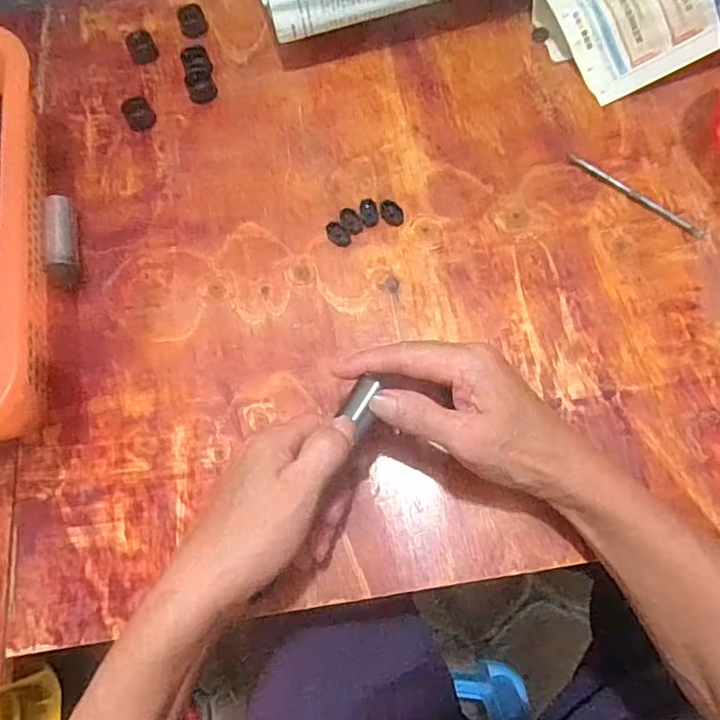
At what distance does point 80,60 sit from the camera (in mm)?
528

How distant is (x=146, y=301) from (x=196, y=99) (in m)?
0.200

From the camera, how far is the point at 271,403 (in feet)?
1.313

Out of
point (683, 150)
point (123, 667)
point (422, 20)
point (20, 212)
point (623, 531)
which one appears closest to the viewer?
point (123, 667)

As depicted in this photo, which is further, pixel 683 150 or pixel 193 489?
pixel 683 150

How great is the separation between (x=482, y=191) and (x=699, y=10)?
22.9 cm

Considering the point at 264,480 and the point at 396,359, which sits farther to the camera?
the point at 396,359

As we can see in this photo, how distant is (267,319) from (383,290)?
91 millimetres

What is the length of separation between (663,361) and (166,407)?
35.7cm

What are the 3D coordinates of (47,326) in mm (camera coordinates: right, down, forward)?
(-239, -26, 426)

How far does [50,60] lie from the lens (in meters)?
0.533

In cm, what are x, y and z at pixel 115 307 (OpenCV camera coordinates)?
(-19.1, -4.1, 43.5)

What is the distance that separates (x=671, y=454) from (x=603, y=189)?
210 millimetres

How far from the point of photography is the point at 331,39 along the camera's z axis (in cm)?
50.9

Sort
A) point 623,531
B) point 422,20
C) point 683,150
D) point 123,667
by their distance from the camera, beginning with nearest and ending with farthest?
point 123,667, point 623,531, point 683,150, point 422,20

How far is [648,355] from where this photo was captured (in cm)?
39.3

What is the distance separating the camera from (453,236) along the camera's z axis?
43.5 centimetres

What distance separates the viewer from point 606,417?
380 millimetres

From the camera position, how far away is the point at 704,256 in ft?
1.365

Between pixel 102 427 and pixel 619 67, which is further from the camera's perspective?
pixel 619 67

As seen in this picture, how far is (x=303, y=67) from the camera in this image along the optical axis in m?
0.504

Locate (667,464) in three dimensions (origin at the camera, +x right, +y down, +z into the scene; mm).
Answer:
(203, 69, 367)

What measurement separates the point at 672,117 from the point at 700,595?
374 millimetres
